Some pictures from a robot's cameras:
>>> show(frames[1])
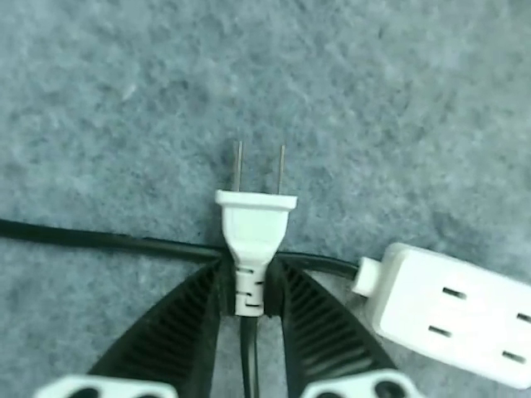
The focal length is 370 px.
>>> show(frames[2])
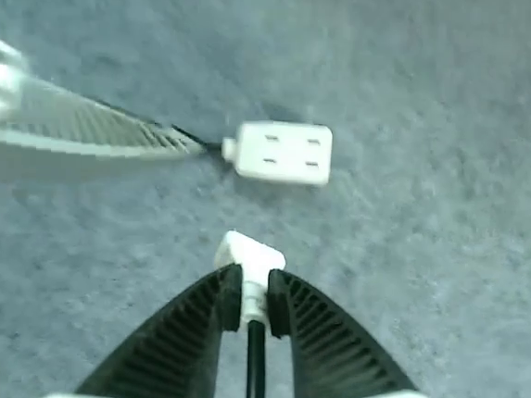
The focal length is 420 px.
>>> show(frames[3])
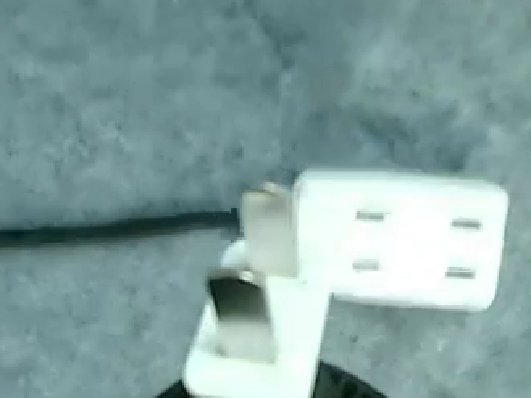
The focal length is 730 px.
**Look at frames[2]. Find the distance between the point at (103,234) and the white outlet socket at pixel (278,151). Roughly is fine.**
Roughly 10 centimetres

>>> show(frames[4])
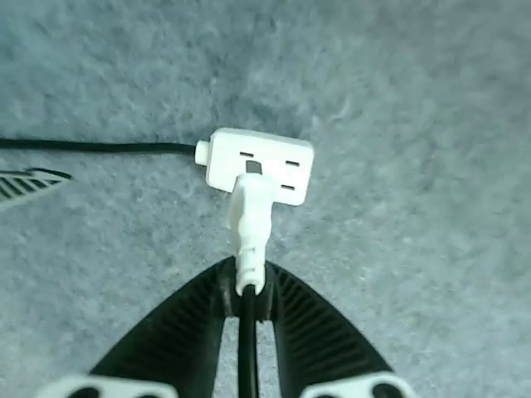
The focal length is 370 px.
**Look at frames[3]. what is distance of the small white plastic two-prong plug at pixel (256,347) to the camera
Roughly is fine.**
Roughly 10 centimetres

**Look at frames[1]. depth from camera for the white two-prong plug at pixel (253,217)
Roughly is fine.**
Roughly 11 centimetres

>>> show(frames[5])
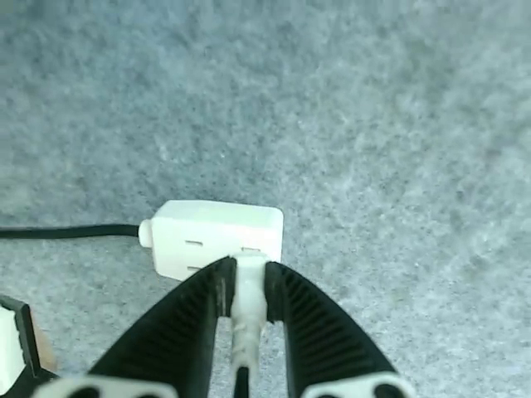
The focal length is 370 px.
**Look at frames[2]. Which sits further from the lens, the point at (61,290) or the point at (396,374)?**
The point at (61,290)

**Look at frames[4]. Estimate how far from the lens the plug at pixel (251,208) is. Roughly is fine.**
Roughly 12 centimetres

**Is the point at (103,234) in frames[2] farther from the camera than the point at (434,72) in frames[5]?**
Yes

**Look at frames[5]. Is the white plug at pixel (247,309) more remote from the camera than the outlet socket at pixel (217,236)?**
No

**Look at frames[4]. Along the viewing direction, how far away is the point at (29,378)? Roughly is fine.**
Roughly 24 centimetres

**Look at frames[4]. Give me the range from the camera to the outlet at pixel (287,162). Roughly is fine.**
Roughly 18 centimetres

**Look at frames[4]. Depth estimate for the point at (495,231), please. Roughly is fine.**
Roughly 21 centimetres

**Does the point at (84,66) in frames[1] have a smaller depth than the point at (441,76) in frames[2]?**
Yes

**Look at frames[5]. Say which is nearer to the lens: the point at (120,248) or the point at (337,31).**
The point at (337,31)

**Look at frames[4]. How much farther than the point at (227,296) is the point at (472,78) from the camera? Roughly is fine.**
Roughly 7 centimetres

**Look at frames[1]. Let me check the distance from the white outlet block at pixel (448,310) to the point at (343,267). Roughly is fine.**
Roughly 3 centimetres

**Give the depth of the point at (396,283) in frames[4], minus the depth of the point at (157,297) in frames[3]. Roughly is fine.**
3 centimetres

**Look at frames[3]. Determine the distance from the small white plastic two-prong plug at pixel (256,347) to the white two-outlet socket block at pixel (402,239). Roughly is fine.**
Roughly 7 centimetres

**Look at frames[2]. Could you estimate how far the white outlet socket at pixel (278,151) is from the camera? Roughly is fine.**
Roughly 21 centimetres

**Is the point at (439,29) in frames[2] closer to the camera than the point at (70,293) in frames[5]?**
No

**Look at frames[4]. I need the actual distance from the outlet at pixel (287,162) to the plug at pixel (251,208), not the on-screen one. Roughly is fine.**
Roughly 7 centimetres

